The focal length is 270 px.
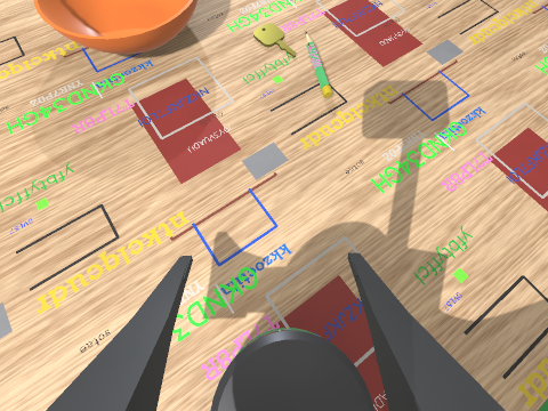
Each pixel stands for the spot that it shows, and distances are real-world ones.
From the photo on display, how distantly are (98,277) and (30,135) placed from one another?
0.484ft

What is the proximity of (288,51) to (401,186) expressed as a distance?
0.17 meters

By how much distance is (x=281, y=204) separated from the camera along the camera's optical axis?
0.21 meters

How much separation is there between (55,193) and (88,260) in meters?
0.07

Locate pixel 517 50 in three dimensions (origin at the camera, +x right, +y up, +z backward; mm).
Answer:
(254, 161, -279)

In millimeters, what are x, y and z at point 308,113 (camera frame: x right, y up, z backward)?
(32, 84, -244)

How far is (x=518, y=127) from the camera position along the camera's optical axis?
24.3cm

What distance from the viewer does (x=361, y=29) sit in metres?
0.29

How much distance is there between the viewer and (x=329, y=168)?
0.22 metres

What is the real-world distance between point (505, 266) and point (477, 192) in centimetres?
6.0

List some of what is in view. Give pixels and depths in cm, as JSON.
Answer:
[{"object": "key", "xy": [272, 38], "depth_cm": 27.5}, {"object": "bowl", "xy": [118, 22], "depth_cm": 27.8}, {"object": "pencil", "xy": [319, 67], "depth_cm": 25.4}]

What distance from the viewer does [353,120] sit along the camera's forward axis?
0.24 m

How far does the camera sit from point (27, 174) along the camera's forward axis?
0.22 meters

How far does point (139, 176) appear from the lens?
218 millimetres

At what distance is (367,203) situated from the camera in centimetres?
21.3
